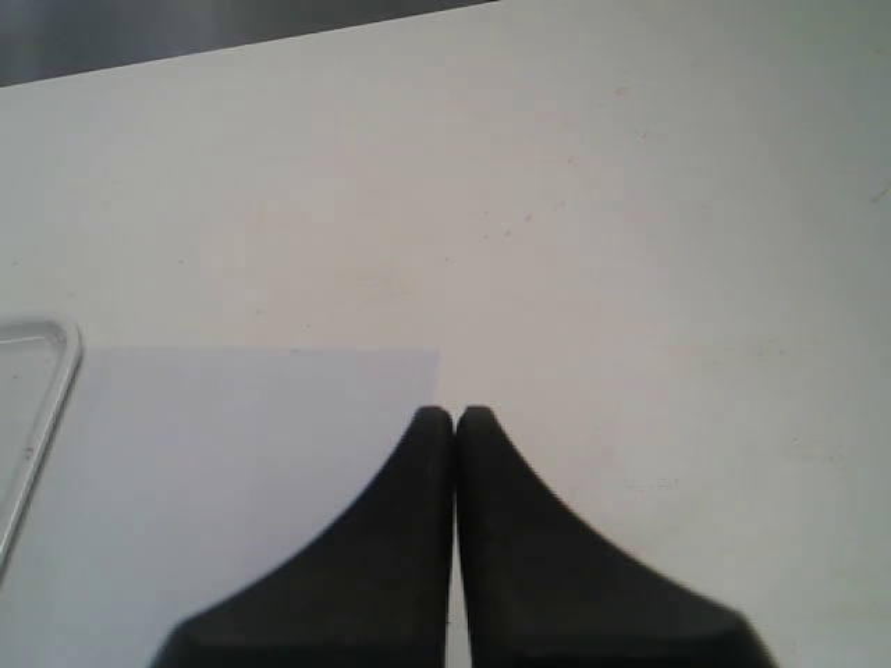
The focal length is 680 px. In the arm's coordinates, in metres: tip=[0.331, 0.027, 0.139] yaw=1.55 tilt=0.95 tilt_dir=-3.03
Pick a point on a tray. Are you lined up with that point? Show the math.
Tray: pixel (38, 344)
Going straight down, the gripper lands at: (514, 631)
Error right in the picture ≈ -0.243 m
Error up in the picture ≈ 0.143 m
Picture right, in the arm's axes = (cos(yaw), sin(yaw)) = (cos(1.55), sin(1.55)) = (0.021, 1.000)
Picture up, in the arm's axes = (-sin(yaw), cos(yaw)) = (-1.000, 0.021)
Move = error right × picture right + error up × picture up = -0.243 × (0.021, 1.000) + 0.143 × (-1.000, 0.021) = (-0.148, -0.240) m
New position = tip + move = (0.331, 0.027) + (-0.148, -0.240) = (0.183, -0.213) m
Distance to move = √((-0.148)² + (-0.240)²) = 0.282 m
Lined up (within 0.02 m)? 0.282 ≥ 0.02, so no
